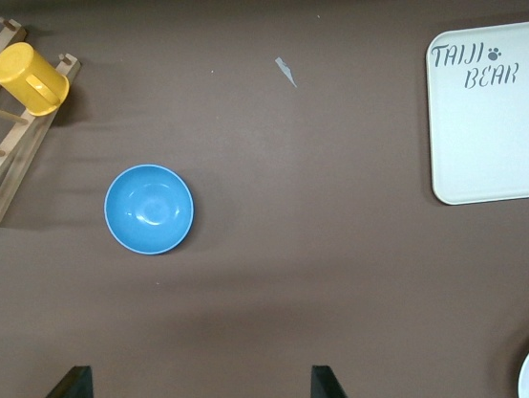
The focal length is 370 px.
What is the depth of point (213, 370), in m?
0.623
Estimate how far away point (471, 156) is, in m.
0.578
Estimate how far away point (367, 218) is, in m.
0.594
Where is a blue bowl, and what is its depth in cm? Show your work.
Pixel: (148, 200)
Endpoints: (104, 209), (193, 209)
Span in pixels = 193 - 104 = 89 px
Actual span ≈ 13.7 cm
Distance from the camera = focal length · actual span / span in pixels = 370 · 13.7 / 89 = 57.0 cm
